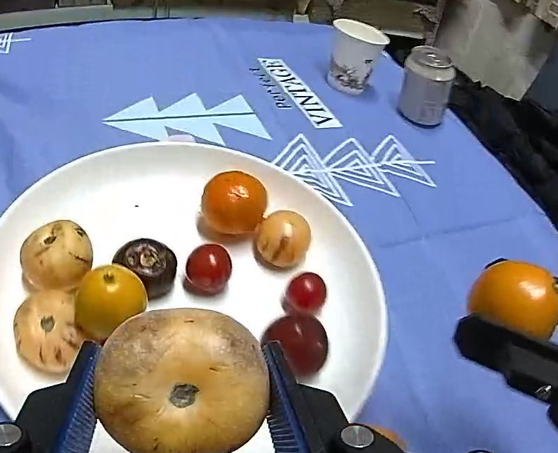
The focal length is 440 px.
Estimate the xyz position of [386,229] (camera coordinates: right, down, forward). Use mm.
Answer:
(97, 2, 385)

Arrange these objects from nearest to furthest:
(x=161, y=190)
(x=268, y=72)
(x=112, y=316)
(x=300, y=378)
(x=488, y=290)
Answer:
(x=488, y=290) < (x=112, y=316) < (x=300, y=378) < (x=161, y=190) < (x=268, y=72)

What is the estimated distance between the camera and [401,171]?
45.7 centimetres

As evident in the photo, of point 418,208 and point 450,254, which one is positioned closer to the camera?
point 450,254

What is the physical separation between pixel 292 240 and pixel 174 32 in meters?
0.443

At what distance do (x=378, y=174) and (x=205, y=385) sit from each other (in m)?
0.379

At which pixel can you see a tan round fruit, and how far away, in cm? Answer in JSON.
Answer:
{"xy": [181, 384], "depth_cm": 9.2}

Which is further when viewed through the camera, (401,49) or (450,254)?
(401,49)

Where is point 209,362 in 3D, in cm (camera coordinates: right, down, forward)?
(-1.5, 3.1, 9.6)

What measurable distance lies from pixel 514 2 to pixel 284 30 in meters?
1.261

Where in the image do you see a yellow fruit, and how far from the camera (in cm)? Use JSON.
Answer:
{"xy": [109, 301], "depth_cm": 19.4}

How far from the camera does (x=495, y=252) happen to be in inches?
15.88

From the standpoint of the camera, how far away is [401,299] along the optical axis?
333 mm

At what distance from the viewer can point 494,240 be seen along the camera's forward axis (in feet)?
1.368

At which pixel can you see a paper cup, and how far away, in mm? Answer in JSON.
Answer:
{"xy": [356, 57], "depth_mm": 522}

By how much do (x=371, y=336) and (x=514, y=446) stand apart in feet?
0.501

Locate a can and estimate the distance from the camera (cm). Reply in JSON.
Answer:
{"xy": [427, 85], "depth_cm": 50.4}

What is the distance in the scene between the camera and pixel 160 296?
0.268m

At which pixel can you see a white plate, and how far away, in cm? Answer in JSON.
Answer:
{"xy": [151, 183], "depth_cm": 33.1}

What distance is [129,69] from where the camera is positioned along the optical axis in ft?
1.589

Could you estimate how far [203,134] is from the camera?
420mm

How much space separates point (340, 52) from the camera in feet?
1.736
